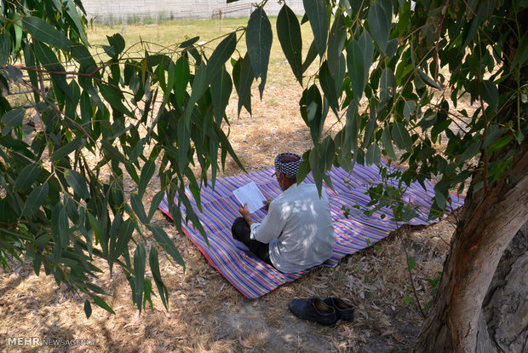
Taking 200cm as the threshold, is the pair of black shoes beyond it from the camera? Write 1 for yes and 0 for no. 1
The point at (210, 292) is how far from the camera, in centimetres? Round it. It's about 493cm away.
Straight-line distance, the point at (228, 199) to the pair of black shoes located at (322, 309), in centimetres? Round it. My estimate is 164cm.
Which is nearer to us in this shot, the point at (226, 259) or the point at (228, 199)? The nearer one is the point at (226, 259).
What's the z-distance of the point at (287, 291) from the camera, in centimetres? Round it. Roughly 496cm.
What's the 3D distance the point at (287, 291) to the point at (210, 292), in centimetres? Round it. About 52cm, straight-line.
